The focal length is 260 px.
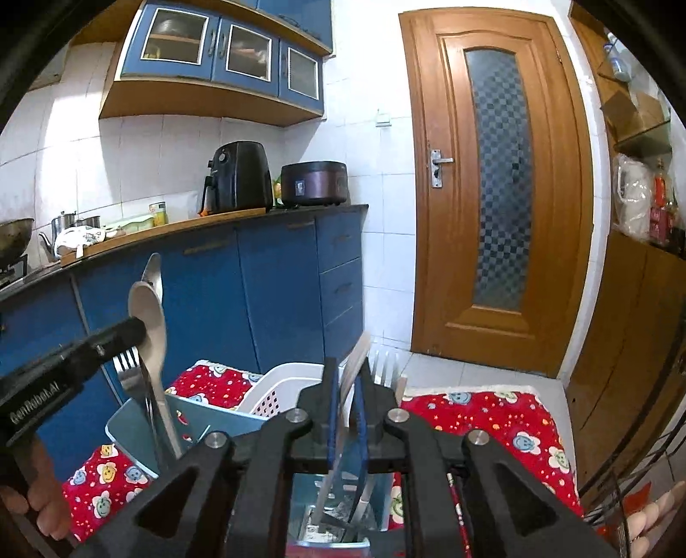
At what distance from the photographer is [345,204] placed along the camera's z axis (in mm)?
1233

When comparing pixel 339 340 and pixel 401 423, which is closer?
pixel 401 423

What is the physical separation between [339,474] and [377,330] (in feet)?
4.516

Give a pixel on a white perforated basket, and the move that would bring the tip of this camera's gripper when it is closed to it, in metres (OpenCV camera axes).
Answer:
(279, 386), offset (-0.073, 0.062, 0.146)

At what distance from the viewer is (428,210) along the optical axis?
43.72 inches

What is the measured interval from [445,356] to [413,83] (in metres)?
1.400

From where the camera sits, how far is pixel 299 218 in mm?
900

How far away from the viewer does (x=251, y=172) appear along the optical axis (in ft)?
2.803

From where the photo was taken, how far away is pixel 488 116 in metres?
0.812

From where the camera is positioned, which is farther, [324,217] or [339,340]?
[339,340]

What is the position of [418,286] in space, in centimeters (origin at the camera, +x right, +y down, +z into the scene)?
(36.6, -5.6, 125.9)

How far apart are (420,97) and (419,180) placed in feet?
1.404

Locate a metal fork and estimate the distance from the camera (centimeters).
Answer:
(129, 369), 14.6 centimeters

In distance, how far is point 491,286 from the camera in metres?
1.089

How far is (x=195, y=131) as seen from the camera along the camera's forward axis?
2.869 feet

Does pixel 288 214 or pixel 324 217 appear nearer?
pixel 288 214

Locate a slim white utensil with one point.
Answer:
(356, 359)

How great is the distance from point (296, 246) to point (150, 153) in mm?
762

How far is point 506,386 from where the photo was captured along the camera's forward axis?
0.308 m

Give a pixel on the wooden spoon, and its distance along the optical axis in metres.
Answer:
(150,318), 0.135 metres

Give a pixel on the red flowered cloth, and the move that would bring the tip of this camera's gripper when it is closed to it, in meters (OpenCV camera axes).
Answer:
(493,423), offset (0.181, 0.116, 0.127)

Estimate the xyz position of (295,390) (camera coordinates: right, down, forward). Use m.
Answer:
(-0.055, 0.105, 0.284)
